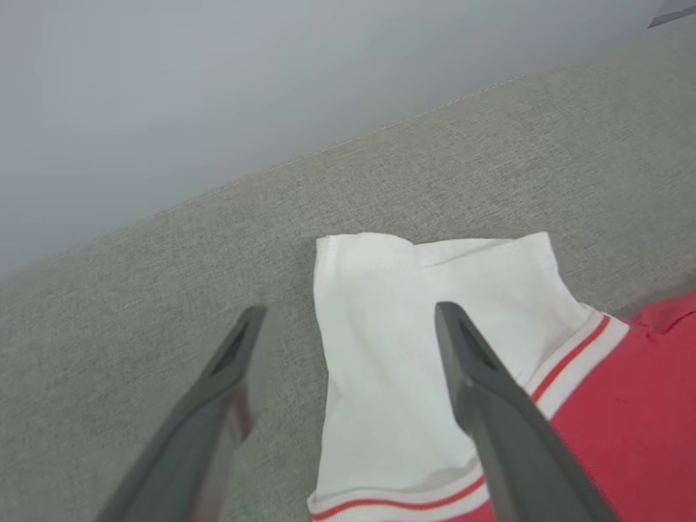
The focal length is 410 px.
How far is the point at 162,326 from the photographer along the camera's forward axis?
0.695ft

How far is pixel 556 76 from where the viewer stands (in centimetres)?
28.8

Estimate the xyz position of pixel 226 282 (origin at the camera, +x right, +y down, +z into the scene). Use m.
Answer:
(-0.065, 0.012, 0.221)

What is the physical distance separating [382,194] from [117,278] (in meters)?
0.16

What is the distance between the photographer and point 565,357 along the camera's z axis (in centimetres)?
18.7

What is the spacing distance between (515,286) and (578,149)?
11.0 centimetres

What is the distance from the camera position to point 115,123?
0.38 metres

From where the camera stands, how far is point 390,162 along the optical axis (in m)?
0.26

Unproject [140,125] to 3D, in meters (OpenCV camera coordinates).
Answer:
(-0.194, -0.127, 0.390)

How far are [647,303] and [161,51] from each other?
389mm

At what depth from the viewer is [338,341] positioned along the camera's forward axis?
0.19 meters

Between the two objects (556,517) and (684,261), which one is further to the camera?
(684,261)

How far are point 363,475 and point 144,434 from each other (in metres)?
0.10

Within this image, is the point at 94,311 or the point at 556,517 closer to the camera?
the point at 556,517

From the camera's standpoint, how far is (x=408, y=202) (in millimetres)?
238

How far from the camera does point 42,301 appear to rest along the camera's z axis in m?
0.23

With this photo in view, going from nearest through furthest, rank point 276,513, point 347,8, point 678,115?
point 276,513 < point 678,115 < point 347,8

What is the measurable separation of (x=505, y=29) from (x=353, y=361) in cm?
46.6

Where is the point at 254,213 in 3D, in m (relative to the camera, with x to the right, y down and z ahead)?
(-0.055, -0.028, 0.242)

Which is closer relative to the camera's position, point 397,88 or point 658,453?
point 658,453

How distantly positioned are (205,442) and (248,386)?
16mm

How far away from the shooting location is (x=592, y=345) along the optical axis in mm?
190

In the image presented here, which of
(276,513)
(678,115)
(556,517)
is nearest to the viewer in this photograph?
(556,517)
